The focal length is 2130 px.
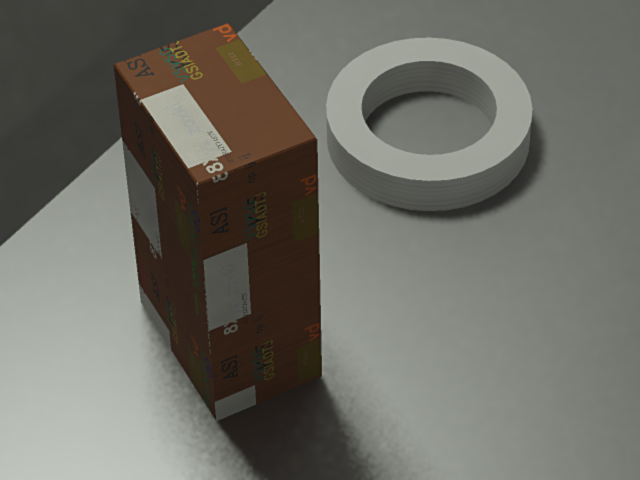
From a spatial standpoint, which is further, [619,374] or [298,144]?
[619,374]

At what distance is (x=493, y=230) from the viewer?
116.3 centimetres

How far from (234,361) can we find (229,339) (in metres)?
0.018

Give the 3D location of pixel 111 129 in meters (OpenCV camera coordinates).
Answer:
(-0.153, -0.081, 1.565)

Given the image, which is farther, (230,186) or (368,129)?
(368,129)

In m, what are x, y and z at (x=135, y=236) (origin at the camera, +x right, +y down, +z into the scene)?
(-0.094, -0.002, 1.087)

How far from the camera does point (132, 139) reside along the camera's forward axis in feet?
3.354

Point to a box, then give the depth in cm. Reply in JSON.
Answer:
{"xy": [223, 217], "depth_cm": 97.3}

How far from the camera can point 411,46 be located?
1228 mm

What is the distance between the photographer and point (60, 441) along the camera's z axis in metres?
1.069

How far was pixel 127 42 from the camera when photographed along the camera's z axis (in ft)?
5.021

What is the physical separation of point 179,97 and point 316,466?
0.202 m

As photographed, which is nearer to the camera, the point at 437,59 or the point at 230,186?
the point at 230,186

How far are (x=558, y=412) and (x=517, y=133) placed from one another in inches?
7.02

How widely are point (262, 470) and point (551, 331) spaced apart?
174 millimetres

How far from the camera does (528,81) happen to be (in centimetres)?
124.2

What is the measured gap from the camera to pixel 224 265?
3.268 ft

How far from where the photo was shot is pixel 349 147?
1.173 meters
